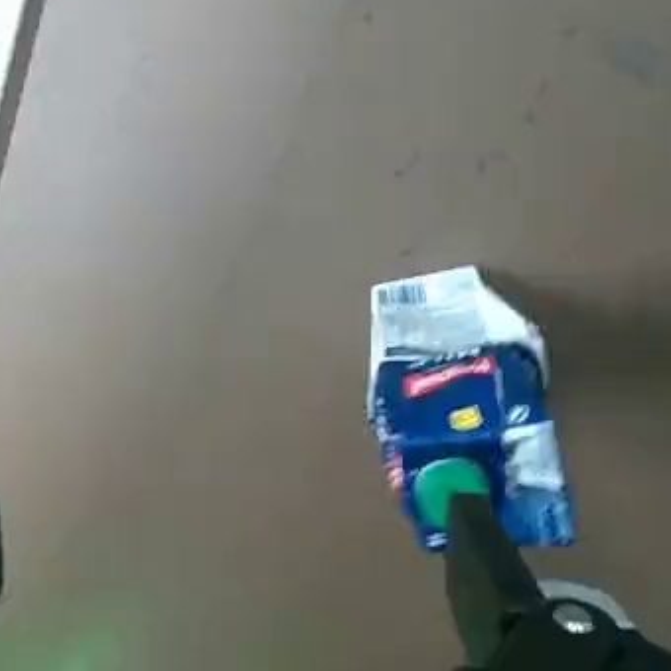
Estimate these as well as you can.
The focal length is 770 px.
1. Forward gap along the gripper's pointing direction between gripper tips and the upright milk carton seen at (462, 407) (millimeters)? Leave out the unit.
201
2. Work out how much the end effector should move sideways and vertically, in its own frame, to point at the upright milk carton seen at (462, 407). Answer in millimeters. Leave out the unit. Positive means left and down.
[-98, 51]
